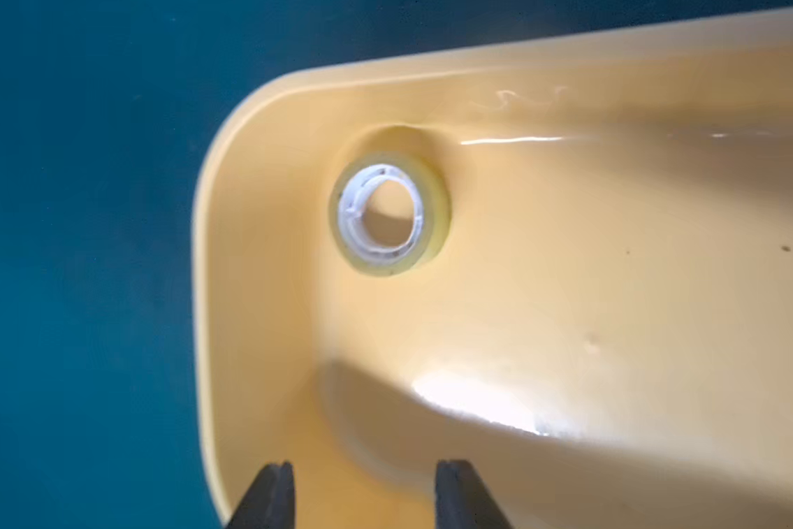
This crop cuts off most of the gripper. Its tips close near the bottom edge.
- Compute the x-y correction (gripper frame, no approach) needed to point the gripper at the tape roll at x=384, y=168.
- The in-plane displacement from the gripper axis to the tape roll at x=384, y=168 amounts to 10 millimetres to the right and 35 millimetres up.
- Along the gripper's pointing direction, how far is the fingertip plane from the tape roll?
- Depth-wise, along the approach, the tape roll lies in front of the fingers by 94 millimetres.
